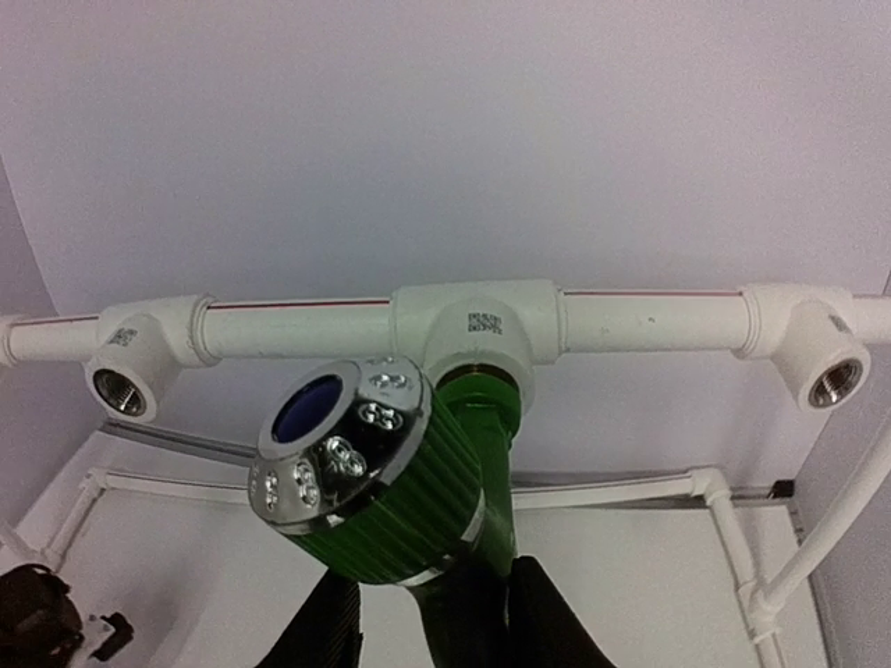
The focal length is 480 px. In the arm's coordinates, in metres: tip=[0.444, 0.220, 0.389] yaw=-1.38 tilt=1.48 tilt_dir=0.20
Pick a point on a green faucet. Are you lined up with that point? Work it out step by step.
Green faucet: at (403, 487)
Spot straight below the gripper: (445, 575)
Gap right in the image: about -0.004 m
Gap up in the image: about -0.004 m
Image right, in the arm's axes = (cos(yaw), sin(yaw)) = (cos(-1.38), sin(-1.38)) = (0.190, -0.982)
Image up, in the arm's axes = (-sin(yaw), cos(yaw)) = (0.982, 0.190)
Move = gap right * image right + gap up * image up = -0.004 * (0.190, -0.982) + (-0.004) * (0.982, 0.190) = (-0.005, 0.003) m
Goal = tip + move = (0.444, 0.220) + (-0.005, 0.003) = (0.439, 0.223) m
Length of the move = sqrt((-0.005)^2 + 0.003^2) = 0.006 m
Lined up (within 0.02 m)? 0.006 < 0.02, so yes
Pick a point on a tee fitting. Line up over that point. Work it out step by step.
Tee fitting: at (481, 324)
Spot straight below the gripper: (445, 575)
Gap right in the image: about 0.014 m
Gap up in the image: about 0.084 m
Image right, in the arm's axes = (cos(yaw), sin(yaw)) = (cos(-1.38), sin(-1.38)) = (0.190, -0.982)
Image up, in the arm's axes = (-sin(yaw), cos(yaw)) = (0.982, 0.190)
Move = gap right * image right + gap up * image up = 0.014 * (0.190, -0.982) + 0.084 * (0.982, 0.190) = (0.085, 0.002) m
Goal = tip + move = (0.444, 0.220) + (0.085, 0.002) = (0.529, 0.222) m
Length of the move = sqrt(0.085^2 + 0.002^2) = 0.085 m
Lined up before the move (within 0.02 m)? 0.085 >= 0.02, so no
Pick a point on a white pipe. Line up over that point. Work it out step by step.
White pipe: at (293, 330)
Spot straight below the gripper: (445, 575)
Gap right in the image: about -0.059 m
Gap up in the image: about 0.106 m
Image right, in the arm's axes = (cos(yaw), sin(yaw)) = (cos(-1.38), sin(-1.38)) = (0.190, -0.982)
Image up, in the arm's axes = (-sin(yaw), cos(yaw)) = (0.982, 0.190)
Move = gap right * image right + gap up * image up = -0.059 * (0.190, -0.982) + 0.106 * (0.982, 0.190) = (0.093, 0.078) m
Goal = tip + move = (0.444, 0.220) + (0.093, 0.078) = (0.537, 0.298) m
Length of the move = sqrt(0.093^2 + 0.078^2) = 0.121 m
Lined up before the move (within 0.02 m)? 0.121 >= 0.02, so no
